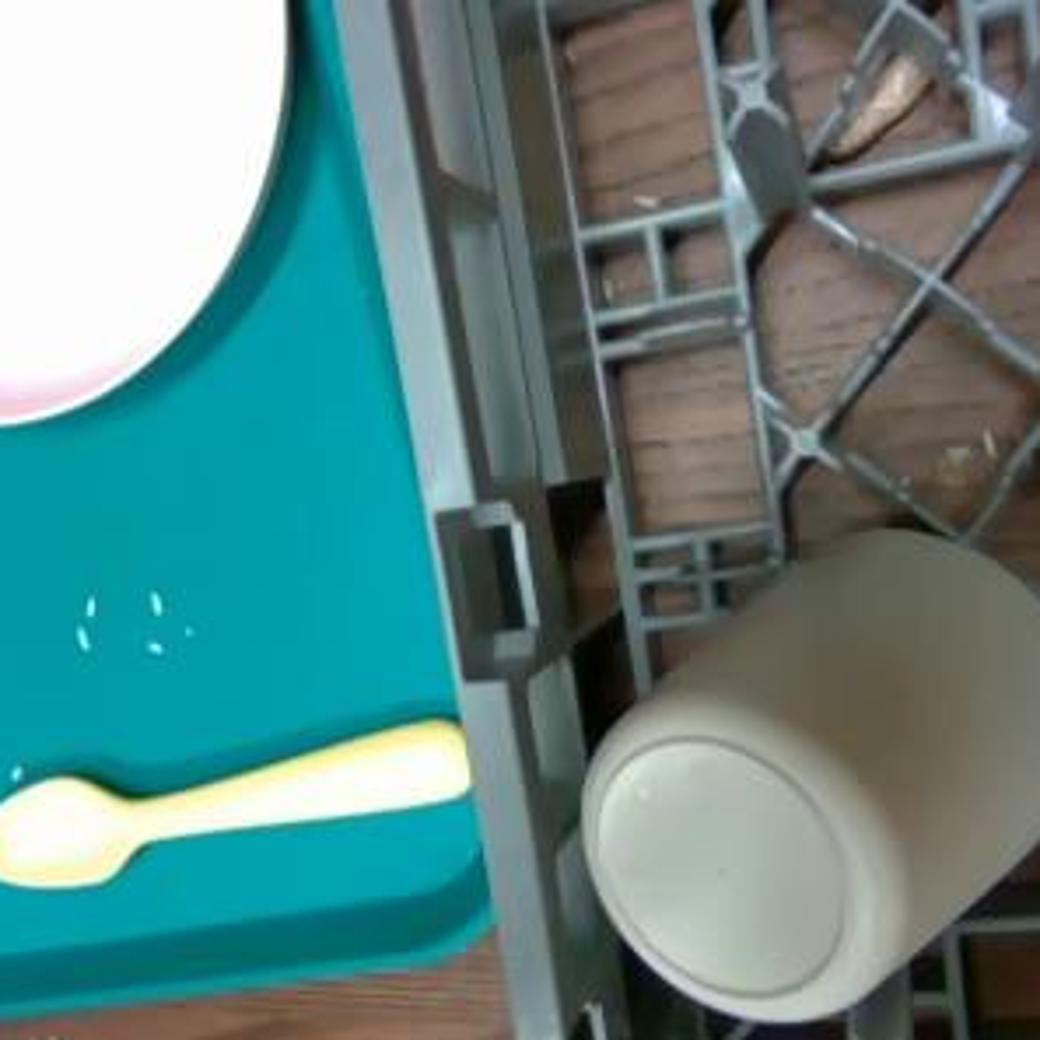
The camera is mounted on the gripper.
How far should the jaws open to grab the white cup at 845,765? About 5.7 centimetres across.
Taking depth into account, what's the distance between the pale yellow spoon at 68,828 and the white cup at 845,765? It's about 24.7 centimetres.
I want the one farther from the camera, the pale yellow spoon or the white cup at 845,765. I'd go with the pale yellow spoon.
